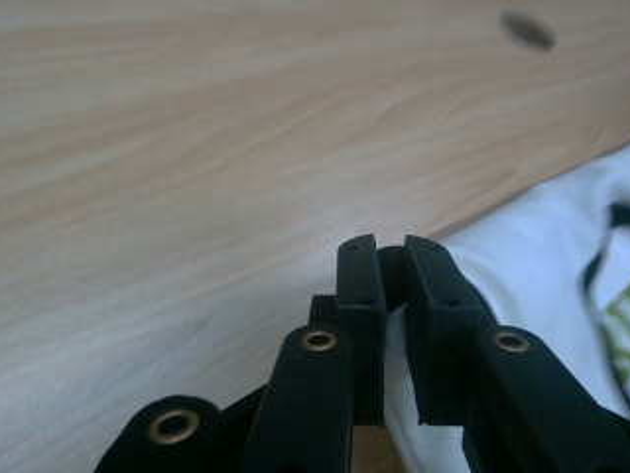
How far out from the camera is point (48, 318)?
135mm

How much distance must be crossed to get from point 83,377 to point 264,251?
0.070m

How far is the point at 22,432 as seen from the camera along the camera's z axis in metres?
0.118

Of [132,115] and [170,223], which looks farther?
[132,115]

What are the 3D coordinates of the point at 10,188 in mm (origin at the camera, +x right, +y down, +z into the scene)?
(-106, -17, 156)

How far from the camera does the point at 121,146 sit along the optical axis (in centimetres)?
17.6

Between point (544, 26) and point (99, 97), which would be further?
point (544, 26)

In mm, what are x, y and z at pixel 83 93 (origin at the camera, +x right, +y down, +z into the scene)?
(-98, -61, 188)

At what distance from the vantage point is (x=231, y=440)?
0.061 metres

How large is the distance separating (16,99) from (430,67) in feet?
0.706

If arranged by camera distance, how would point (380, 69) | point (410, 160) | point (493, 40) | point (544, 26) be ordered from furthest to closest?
point (544, 26) > point (493, 40) > point (380, 69) > point (410, 160)

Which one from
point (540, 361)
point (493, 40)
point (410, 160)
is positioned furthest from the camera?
point (493, 40)

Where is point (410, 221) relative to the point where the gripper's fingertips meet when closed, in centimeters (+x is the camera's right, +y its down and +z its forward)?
(2.4, -1.3, 7.6)

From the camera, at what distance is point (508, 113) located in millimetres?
254

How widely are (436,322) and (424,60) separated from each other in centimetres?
23.5

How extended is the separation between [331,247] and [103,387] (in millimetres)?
90

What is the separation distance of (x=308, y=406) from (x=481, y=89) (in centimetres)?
25.8

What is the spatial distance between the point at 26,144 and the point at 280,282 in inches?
4.30

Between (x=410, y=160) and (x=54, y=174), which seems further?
(x=410, y=160)

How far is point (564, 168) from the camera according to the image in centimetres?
23.6

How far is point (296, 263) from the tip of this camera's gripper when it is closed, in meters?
0.059

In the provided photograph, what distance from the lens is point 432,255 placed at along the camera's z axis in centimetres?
9.3

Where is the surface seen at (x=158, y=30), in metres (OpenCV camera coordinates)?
(-0.079, -0.105, 0.222)

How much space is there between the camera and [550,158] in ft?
0.781

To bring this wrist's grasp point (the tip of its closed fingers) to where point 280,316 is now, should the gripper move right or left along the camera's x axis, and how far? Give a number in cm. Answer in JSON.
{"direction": "left", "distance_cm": 3.0}

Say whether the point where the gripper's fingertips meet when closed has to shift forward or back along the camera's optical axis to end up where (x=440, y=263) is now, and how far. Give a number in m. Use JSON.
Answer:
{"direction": "back", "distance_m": 0.022}

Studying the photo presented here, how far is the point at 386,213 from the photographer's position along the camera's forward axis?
7.38 inches
